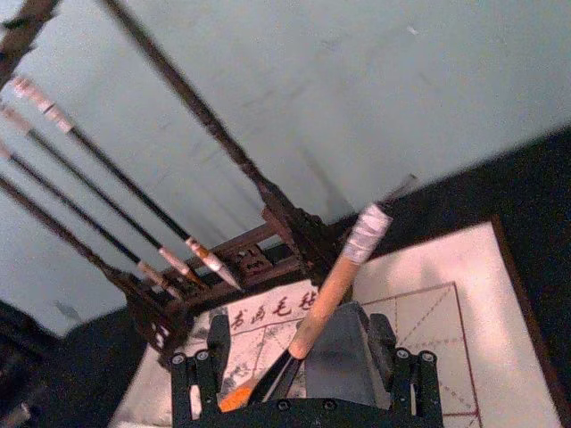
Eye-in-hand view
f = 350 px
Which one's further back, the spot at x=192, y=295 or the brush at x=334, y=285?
the spot at x=192, y=295
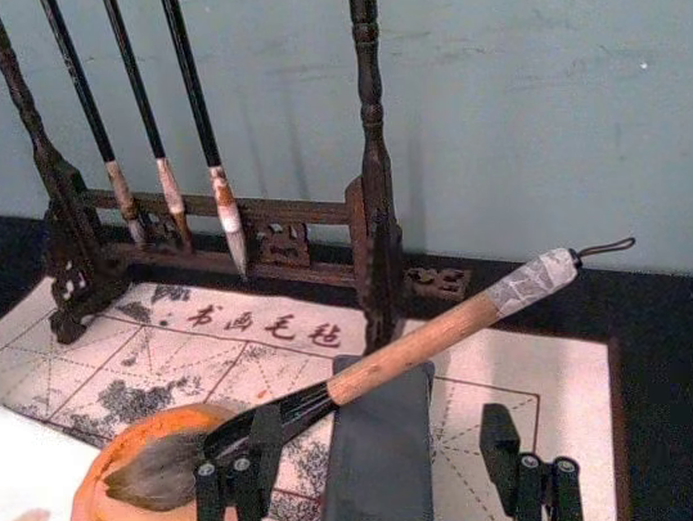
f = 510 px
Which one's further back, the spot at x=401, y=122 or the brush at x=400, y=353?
the spot at x=401, y=122
